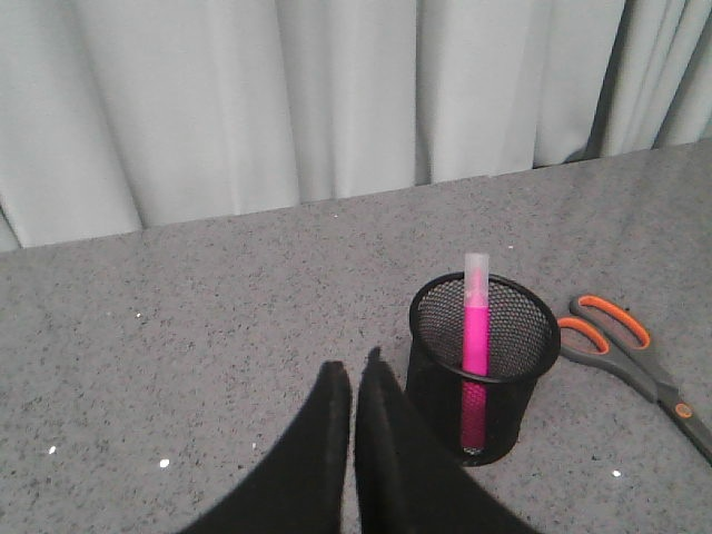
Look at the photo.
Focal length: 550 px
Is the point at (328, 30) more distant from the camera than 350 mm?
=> yes
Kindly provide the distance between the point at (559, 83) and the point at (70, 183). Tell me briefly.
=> About 514 mm.
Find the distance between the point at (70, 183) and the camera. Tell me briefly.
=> It's about 481 mm away.
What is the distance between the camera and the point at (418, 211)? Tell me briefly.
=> Roughly 578 mm from the viewpoint.
